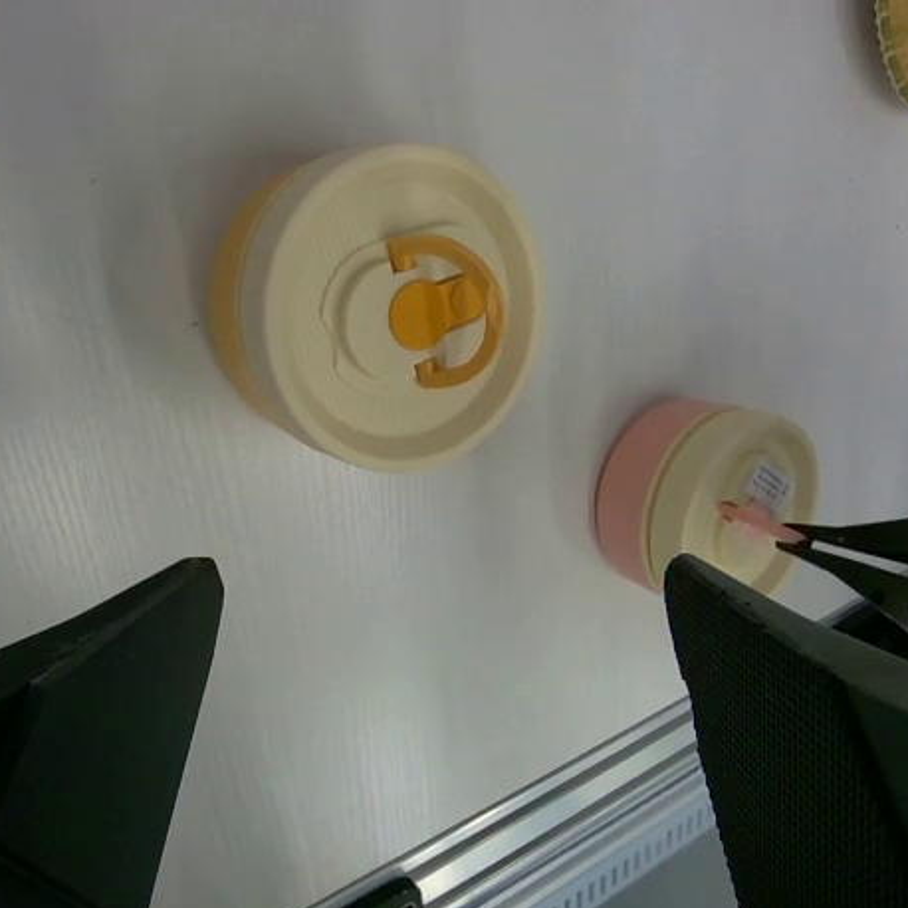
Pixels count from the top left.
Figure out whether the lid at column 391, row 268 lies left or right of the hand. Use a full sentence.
Horizontally, the lid at column 391, row 268 is offset from the gripper to the left.
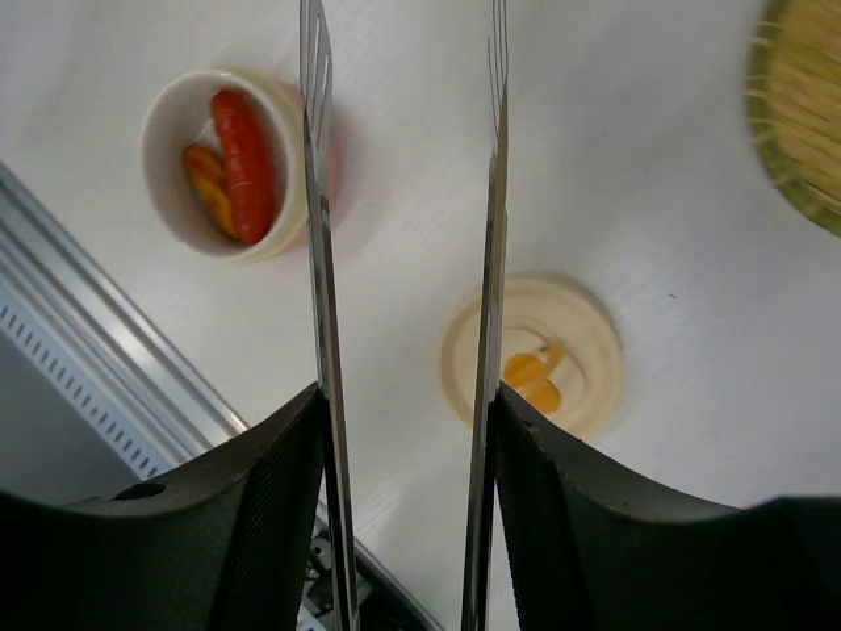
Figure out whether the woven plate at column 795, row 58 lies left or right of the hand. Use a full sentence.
Horizontally, the woven plate at column 795, row 58 is offset from the gripper to the right.
